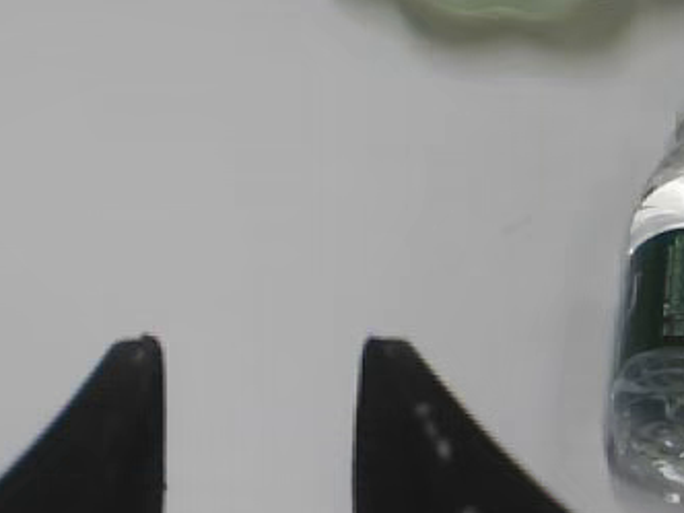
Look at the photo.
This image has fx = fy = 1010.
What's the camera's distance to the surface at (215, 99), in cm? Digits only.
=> 49.6
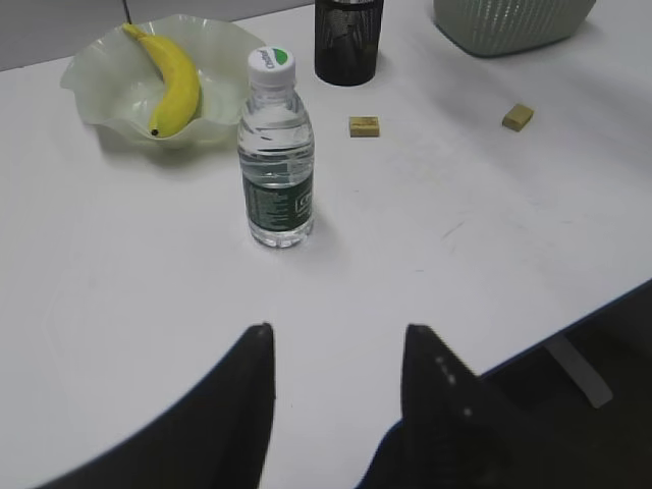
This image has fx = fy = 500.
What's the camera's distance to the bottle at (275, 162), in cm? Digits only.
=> 36.7
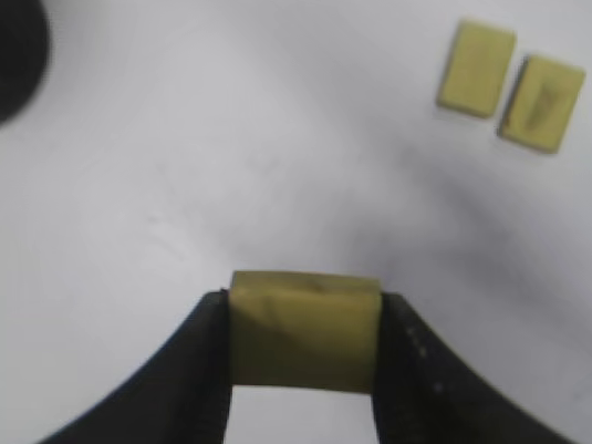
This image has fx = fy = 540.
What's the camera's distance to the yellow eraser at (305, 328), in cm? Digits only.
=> 11.0
